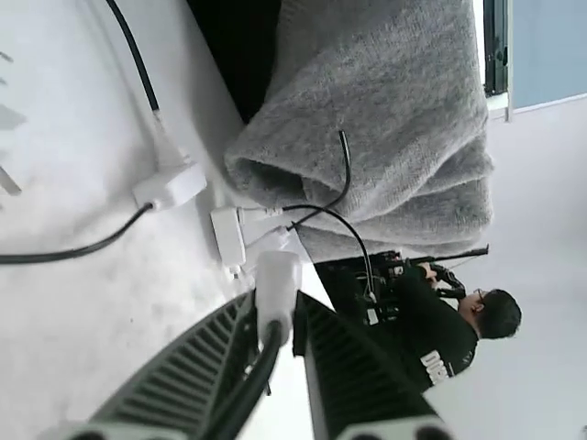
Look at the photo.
Give me the range from the camera to the white plug near (277, 276).
Answer: About 12.6 cm from the camera.
Give me the depth of the spot at (487, 220).
Answer: 37.3 cm from the camera.
Which is farther out, the spot at (508, 49) or the spot at (293, 419)?
Answer: The spot at (508, 49) is more distant.
From the camera, how far is the spot at (290, 263)?
Answer: Around 12.8 cm.
Find the depth of the spot at (124, 150).
Answer: 23.9 cm.
Estimate the distance between the camera and the spot at (163, 125).
Answer: Its depth is about 25.9 cm.
What's the depth to the spot at (279, 157)?
Answer: That's 30.6 cm.
How far would I have to move to get from the spot at (163, 125) to the white plug near (277, 276) in a straight line?
Answer: 16.9 cm or so.
